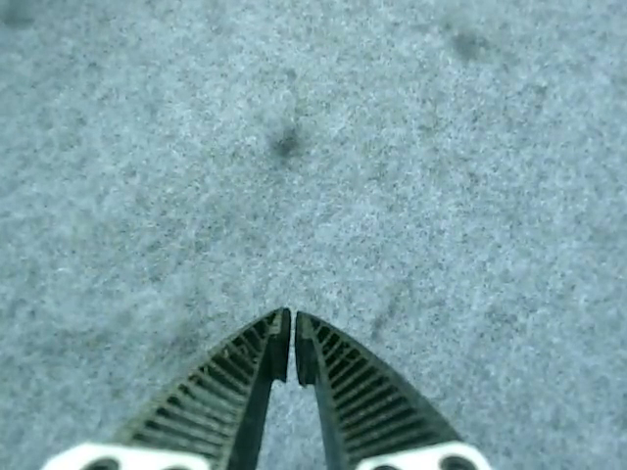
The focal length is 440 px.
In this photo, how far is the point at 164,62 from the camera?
0.203 metres

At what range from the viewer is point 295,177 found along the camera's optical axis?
0.178 meters

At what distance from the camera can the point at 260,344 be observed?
11.4 centimetres

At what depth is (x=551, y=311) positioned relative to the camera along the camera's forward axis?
15.6 cm

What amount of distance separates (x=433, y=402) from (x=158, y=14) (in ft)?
0.694

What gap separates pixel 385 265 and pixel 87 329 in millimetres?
108

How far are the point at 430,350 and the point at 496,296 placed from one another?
0.103 feet

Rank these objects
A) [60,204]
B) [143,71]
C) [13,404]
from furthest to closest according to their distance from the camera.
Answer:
[143,71], [60,204], [13,404]

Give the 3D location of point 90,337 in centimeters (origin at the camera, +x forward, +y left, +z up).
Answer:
(15.4, 8.1, -3.5)

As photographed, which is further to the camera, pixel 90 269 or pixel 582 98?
pixel 582 98

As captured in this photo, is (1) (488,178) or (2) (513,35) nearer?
(1) (488,178)

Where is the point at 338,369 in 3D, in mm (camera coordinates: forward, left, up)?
(103, -3, -31)

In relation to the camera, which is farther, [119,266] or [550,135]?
[550,135]

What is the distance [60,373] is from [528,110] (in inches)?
8.15

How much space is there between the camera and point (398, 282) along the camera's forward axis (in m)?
0.162

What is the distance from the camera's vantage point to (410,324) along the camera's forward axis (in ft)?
0.511

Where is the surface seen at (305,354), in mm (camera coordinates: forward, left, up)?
(116, 5, -32)

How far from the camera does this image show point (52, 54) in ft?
0.677

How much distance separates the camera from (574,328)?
0.504ft

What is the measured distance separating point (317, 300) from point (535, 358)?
76 mm

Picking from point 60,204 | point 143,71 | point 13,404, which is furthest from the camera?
point 143,71

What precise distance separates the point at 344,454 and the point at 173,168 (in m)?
0.137

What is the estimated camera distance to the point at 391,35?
0.207m
